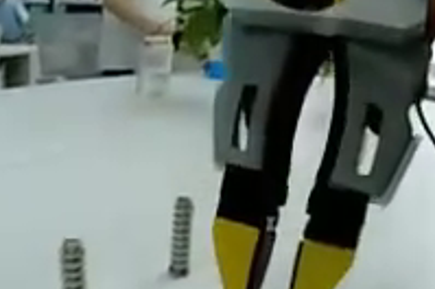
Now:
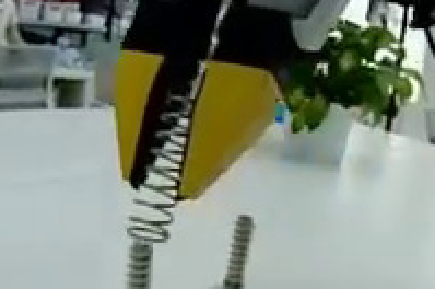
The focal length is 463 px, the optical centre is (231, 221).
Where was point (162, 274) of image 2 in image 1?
[100, 272]
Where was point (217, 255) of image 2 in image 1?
[162, 237]
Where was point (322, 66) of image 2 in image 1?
hidden
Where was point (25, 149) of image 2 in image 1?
out of view
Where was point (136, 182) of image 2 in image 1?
moved
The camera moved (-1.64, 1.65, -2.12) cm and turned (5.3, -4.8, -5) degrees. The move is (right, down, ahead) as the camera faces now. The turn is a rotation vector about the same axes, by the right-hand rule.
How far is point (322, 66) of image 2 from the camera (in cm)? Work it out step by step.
Match in image 1: hidden, so can't triangulate
Depth by eye: about 84.0 cm
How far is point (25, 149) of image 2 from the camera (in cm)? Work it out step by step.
Match in image 1: out of view, so can't triangulate
Depth by eye: about 69.8 cm
